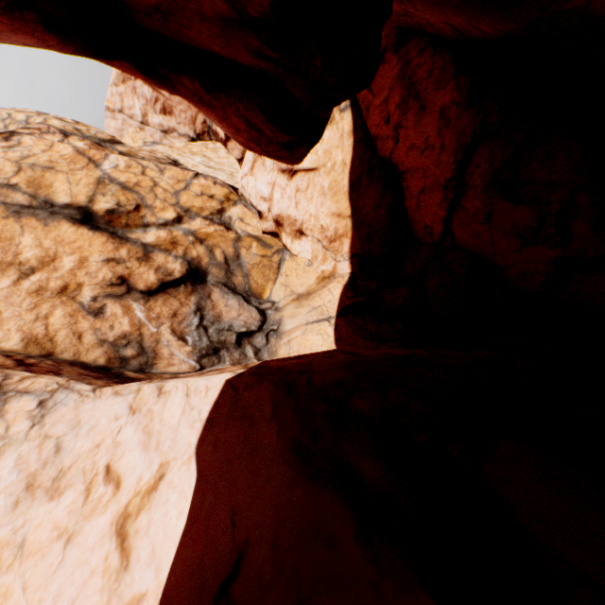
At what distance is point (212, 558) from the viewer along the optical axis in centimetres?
358

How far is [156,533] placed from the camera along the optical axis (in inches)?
163

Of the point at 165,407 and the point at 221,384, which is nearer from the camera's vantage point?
the point at 221,384

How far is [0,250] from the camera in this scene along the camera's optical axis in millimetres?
11789

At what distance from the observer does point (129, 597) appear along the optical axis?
3.79 metres

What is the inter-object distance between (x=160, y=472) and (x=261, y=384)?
6.81 ft

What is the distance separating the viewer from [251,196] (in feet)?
53.8

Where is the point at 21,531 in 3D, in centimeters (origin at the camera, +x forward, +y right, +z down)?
(554, -515, 420)

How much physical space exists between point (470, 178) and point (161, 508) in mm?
11728

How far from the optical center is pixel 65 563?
15.1 feet

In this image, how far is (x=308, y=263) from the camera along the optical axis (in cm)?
1520

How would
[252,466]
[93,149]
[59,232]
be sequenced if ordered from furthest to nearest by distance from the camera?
[93,149] → [59,232] → [252,466]

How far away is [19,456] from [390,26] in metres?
15.6

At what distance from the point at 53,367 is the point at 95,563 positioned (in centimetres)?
795

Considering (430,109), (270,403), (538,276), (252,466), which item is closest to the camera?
(252,466)

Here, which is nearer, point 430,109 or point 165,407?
point 165,407

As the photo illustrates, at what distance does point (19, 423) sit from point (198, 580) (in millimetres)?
6794

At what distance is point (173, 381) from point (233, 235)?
1043 cm

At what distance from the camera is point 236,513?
12.3 feet

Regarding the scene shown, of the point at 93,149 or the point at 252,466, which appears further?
the point at 93,149

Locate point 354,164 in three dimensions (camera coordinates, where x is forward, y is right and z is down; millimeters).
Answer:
(13227, 2253, -6055)

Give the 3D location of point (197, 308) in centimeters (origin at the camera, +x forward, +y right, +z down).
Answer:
(1412, -492, 29)

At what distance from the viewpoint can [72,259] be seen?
12641mm
